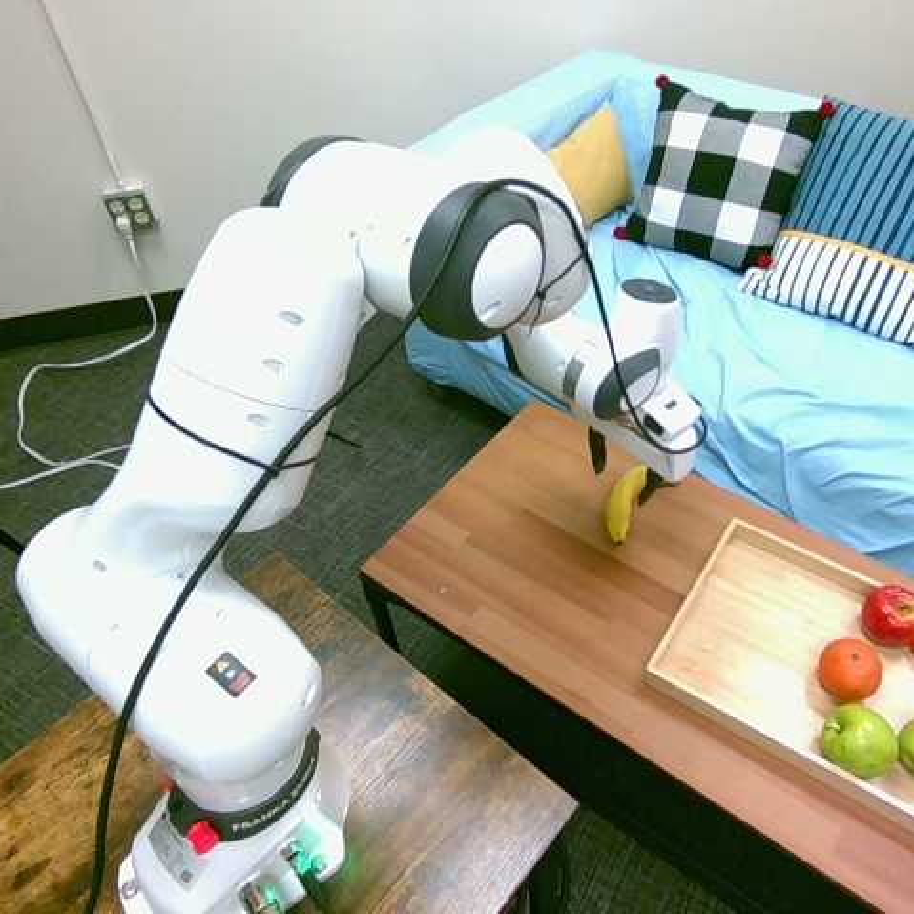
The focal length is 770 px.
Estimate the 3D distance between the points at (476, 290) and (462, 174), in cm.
15.4
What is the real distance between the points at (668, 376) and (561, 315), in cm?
32.0
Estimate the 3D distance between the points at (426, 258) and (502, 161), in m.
0.137
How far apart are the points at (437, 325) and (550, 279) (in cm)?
8.4
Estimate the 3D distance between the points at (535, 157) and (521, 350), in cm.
33.8
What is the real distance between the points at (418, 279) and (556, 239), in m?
0.155
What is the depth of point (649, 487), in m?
1.083
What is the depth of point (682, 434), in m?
0.986
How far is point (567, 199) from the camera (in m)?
0.609
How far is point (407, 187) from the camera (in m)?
0.512
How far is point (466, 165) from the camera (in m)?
0.593
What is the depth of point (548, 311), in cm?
68.1
